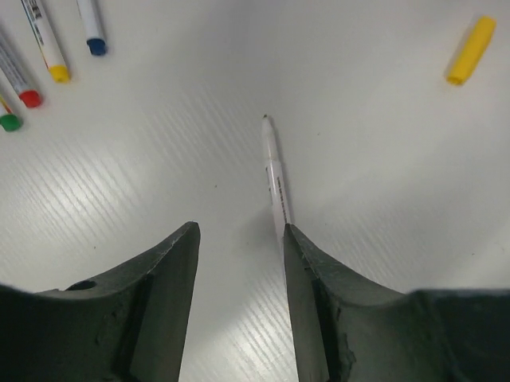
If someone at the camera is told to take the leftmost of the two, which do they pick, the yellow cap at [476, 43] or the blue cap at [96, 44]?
The blue cap.
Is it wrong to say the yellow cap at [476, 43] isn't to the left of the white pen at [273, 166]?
No.
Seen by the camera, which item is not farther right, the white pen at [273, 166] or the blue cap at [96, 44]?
The blue cap.
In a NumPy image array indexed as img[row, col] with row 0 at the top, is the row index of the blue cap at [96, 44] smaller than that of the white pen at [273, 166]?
Yes.
